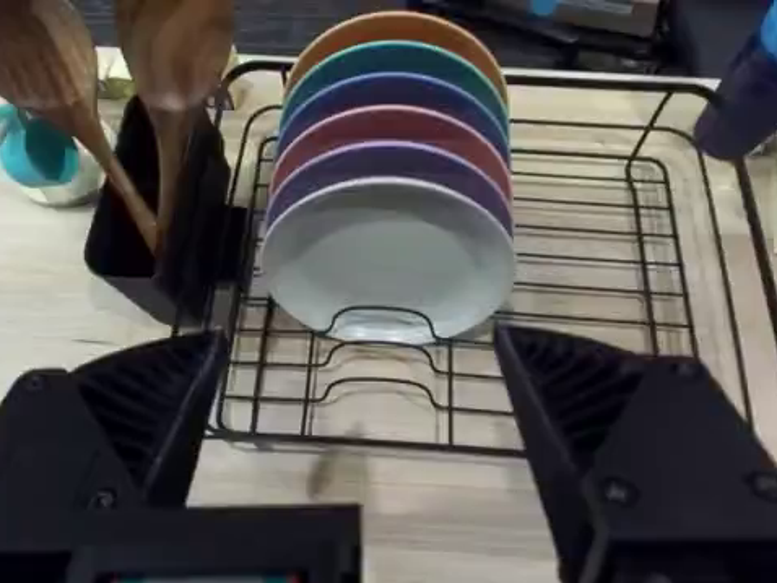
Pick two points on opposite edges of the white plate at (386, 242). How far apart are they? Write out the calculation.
True size ≈ 17.1 cm
Edge pixels: (262, 260), (512, 260)
Size in the image = 512 - 262 = 250 px
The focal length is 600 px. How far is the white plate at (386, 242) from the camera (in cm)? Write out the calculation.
Distance from the camera = focal length * true size / size in the image = 600 * 17.1 / 250 = 41.0 cm
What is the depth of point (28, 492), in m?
0.116
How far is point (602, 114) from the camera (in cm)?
57.5
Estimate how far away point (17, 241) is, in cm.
52.4
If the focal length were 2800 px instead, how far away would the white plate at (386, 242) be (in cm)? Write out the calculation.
Distance from the camera = focal length * true size / size in the image = 2800 * 17.1 / 250 = 191.5 cm
